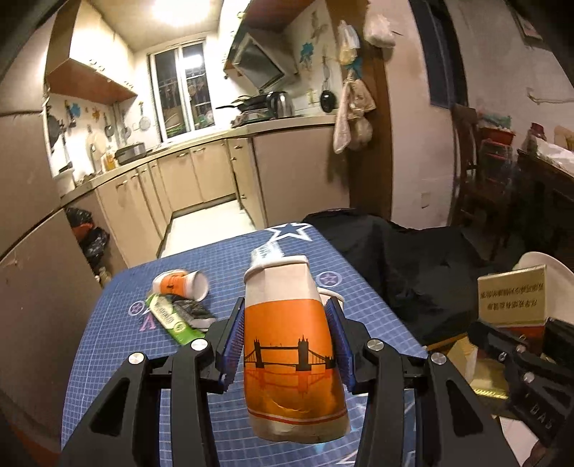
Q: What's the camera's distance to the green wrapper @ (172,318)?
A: 11.9 in.
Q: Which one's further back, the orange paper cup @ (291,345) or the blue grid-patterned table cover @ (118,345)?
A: The blue grid-patterned table cover.
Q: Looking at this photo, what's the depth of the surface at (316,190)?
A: 44.9 in.
